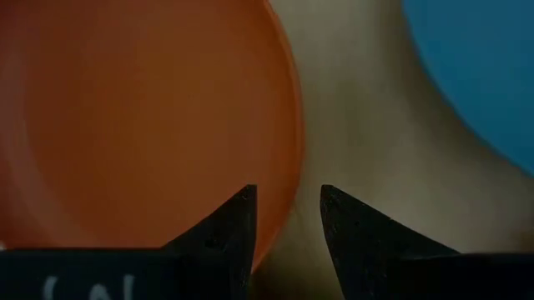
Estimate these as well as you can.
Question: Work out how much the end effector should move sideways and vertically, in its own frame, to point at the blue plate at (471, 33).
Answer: 7.3 centimeters to the right, 6.4 centimeters up

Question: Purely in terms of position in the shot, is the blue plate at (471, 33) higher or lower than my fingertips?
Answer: higher

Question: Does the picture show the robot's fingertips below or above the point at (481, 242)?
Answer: above

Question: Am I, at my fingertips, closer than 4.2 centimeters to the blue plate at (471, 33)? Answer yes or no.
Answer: no

